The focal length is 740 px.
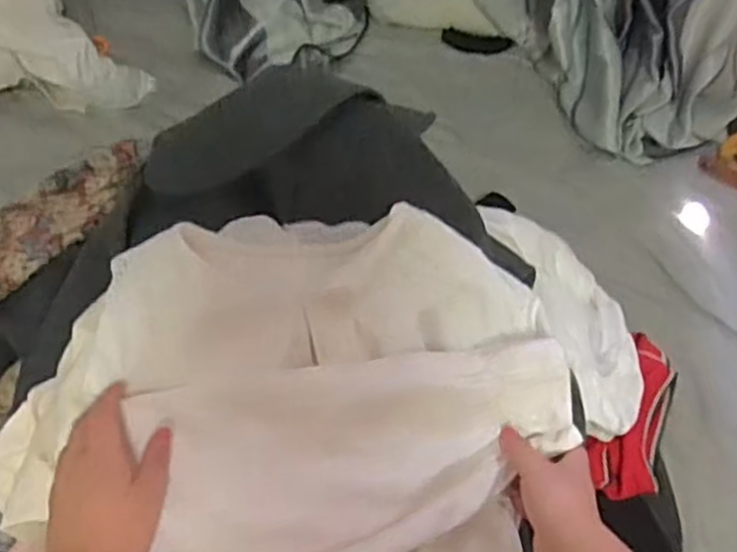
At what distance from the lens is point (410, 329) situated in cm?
61.3

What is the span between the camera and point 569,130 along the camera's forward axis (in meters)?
1.225

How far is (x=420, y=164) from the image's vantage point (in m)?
0.694

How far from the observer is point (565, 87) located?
123.5 centimetres

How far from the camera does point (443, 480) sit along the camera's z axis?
0.559 metres

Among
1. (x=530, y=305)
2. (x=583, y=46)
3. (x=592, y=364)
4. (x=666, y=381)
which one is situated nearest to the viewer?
(x=530, y=305)

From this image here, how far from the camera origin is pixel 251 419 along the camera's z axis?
504mm

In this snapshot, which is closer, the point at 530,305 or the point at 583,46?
the point at 530,305

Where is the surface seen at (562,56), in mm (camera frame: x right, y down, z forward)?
(296, -332, 1215)

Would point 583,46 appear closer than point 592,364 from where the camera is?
No

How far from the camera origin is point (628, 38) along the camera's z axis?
1173mm

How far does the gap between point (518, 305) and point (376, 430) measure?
6.95 inches

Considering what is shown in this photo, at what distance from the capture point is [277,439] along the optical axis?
0.509 m

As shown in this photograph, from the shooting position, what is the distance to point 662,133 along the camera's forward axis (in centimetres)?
119.1

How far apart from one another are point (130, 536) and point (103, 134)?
34.62 inches

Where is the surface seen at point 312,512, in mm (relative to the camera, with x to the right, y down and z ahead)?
(-40, 168, 509)

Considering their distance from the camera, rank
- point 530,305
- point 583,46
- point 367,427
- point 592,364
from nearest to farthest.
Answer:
point 367,427 < point 530,305 < point 592,364 < point 583,46

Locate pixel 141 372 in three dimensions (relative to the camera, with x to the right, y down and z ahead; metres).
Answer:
(-0.162, 0.069, 0.513)

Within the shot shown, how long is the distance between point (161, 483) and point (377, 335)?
0.693 feet

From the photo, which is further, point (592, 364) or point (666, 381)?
point (666, 381)

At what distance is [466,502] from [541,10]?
91.0cm

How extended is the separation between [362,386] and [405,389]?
0.034 m

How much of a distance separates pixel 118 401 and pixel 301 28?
90.5 cm
